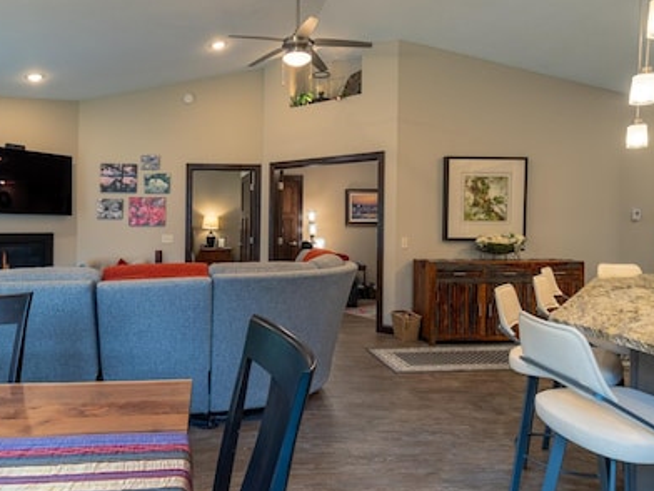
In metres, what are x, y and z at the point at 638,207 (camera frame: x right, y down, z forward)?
(3.71, -0.45, 6.16)

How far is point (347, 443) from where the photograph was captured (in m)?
2.91

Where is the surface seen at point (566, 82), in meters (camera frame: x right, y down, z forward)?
(2.79, -1.89, 6.05)

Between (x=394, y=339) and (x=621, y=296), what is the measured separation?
3586mm

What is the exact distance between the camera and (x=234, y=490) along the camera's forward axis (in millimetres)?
2394

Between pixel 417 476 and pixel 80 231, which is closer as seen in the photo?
pixel 417 476

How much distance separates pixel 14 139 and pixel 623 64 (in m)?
6.97

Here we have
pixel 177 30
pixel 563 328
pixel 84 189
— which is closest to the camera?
pixel 563 328

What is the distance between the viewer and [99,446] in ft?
3.54

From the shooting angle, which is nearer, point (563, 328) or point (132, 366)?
point (563, 328)

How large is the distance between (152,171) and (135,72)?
1.29 m

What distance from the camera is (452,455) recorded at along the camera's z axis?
8.99 feet

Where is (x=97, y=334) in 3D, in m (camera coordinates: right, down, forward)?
(-1.28, 0.50, 3.02)

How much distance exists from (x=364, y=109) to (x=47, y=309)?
4232mm

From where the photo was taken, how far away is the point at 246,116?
7.21 metres

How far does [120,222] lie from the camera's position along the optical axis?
7036 millimetres

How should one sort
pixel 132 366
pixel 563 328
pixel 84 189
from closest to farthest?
1. pixel 563 328
2. pixel 132 366
3. pixel 84 189

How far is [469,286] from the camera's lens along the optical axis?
542 centimetres

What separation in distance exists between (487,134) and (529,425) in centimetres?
438

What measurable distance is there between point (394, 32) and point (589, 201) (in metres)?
2.97

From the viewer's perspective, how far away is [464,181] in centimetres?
594

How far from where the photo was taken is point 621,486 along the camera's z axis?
239cm

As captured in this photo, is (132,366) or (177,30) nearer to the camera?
(132,366)
